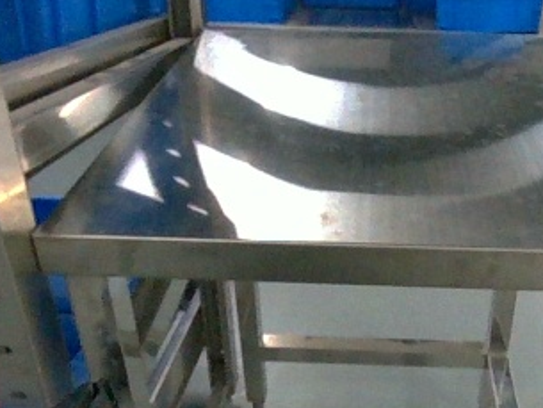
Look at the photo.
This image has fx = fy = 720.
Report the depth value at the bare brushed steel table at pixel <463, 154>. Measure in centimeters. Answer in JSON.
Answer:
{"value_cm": 69}
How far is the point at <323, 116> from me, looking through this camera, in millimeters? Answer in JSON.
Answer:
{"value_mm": 792}
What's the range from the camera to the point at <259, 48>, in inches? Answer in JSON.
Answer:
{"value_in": 40}
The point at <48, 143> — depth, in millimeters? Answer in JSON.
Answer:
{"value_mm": 639}
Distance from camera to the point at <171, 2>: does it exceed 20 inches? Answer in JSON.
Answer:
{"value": true}
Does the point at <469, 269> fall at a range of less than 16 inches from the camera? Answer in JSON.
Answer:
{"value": false}
